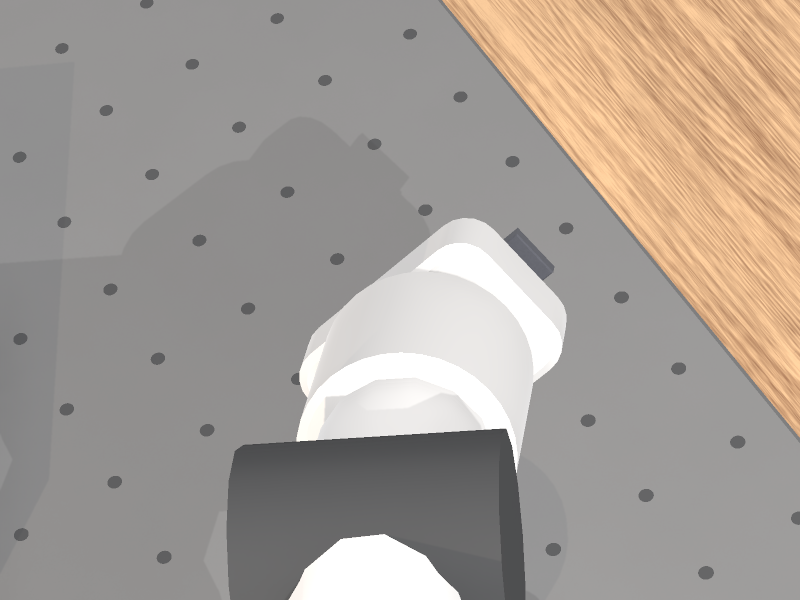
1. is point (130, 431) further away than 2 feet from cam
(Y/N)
Y
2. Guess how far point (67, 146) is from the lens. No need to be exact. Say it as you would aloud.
Five feet
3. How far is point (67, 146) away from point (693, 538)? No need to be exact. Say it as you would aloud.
One foot
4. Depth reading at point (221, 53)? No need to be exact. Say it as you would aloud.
Five feet
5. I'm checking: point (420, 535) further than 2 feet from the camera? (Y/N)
Y
